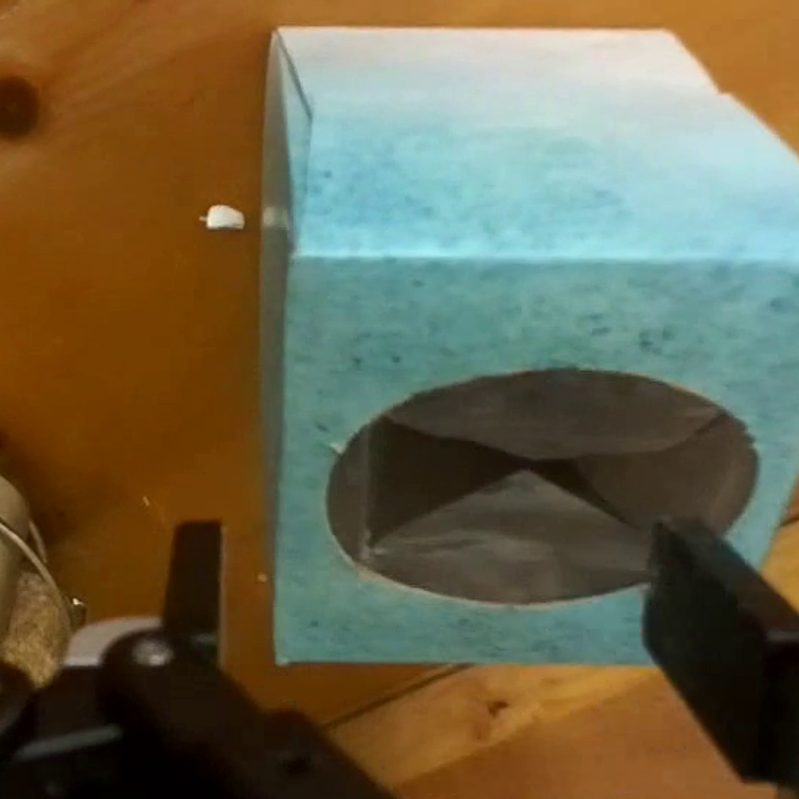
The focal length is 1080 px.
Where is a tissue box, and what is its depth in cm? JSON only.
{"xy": [569, 270], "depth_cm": 18.3}
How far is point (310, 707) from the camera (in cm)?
46.1
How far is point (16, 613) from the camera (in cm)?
35.6
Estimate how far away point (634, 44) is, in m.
0.279
